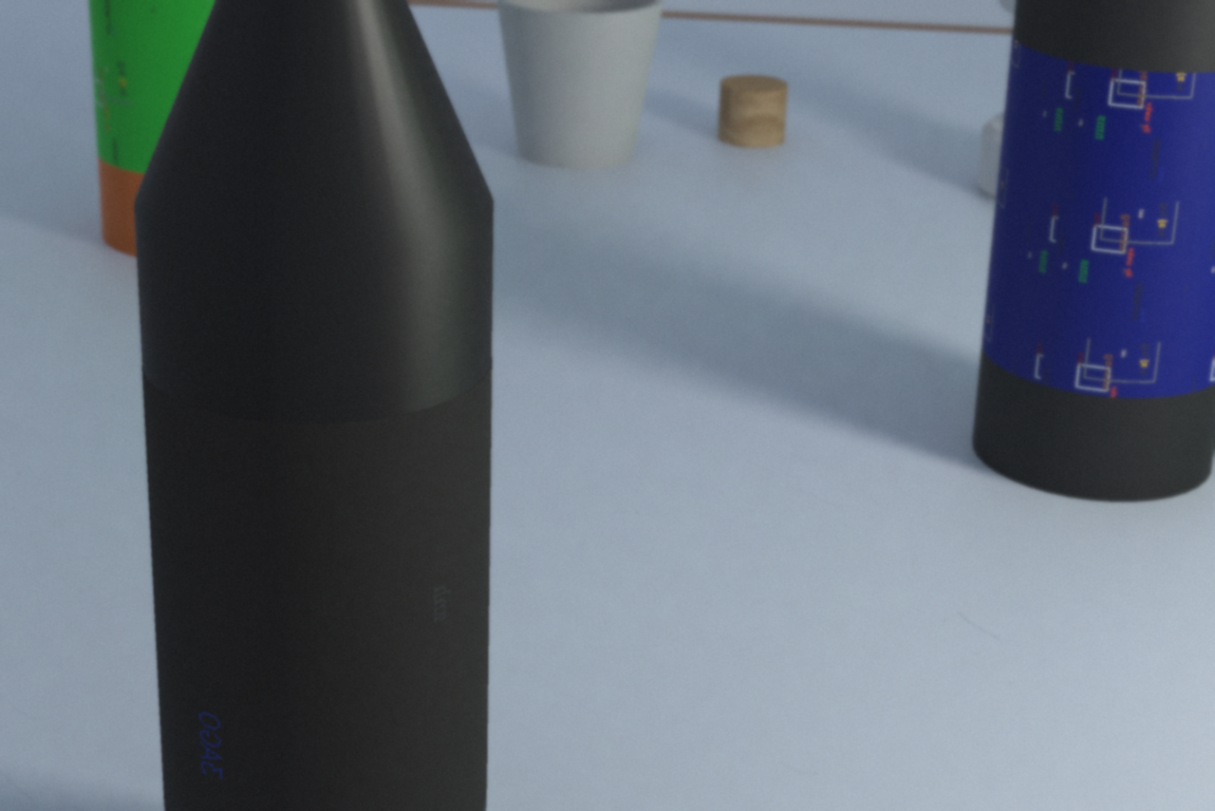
how far the surface at <345, 122> from the cylinder at <752, 111>
Measure in centimeters. -> 77.4 centimetres
Could you estimate how far the cylinder at <752, 111> is from the camera (centimeters)? -> 120.7 centimetres
Please verify whether the lens is less than 200 centimetres from the surface at <770, 152>. -> yes
Give me the depth of the surface at <353, 787>. Measure in centimeters. -> 49.6 centimetres
Please report the distance between the lens and the surface at <766, 632>. Measure in centimeters. -> 70.4 centimetres
Who's closer to the camera, the surface at <1088, 806> or the surface at <1061, 422>? -> the surface at <1088, 806>
